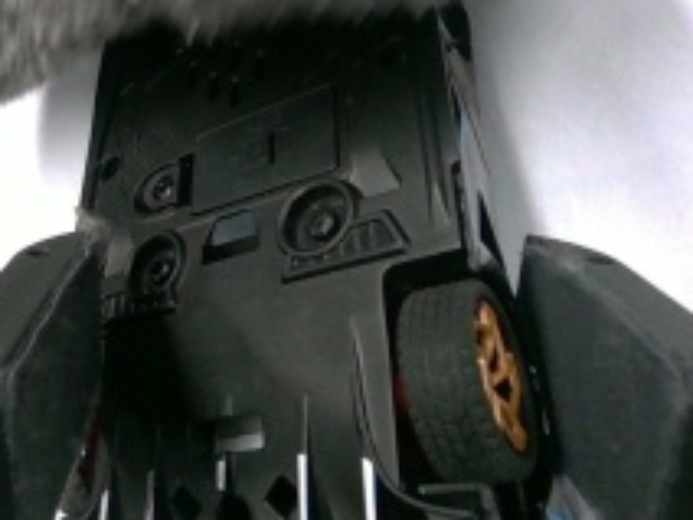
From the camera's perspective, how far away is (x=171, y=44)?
0.117m

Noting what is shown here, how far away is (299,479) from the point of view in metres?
0.075

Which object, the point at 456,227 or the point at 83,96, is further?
the point at 83,96

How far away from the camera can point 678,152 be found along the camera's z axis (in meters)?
0.123

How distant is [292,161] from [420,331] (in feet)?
0.097

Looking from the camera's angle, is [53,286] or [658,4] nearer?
[53,286]

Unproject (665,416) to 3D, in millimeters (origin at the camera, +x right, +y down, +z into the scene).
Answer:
(27, 14, 67)

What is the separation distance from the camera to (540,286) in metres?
0.086

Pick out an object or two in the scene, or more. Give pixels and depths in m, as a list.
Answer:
- gold-rimmed wheel (462, 381): 0.074 m
- black toy car (282, 328): 0.083 m

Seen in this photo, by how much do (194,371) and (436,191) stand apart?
0.036m

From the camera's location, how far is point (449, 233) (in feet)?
0.265

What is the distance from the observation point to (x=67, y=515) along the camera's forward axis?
3.30 inches

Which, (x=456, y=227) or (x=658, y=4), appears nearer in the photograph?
(x=456, y=227)

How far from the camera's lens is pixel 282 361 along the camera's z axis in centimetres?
8.2

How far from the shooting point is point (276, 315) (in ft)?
0.276

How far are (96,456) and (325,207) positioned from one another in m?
0.042

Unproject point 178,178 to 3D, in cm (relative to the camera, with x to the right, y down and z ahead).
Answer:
(-2.4, -1.2, 9.9)
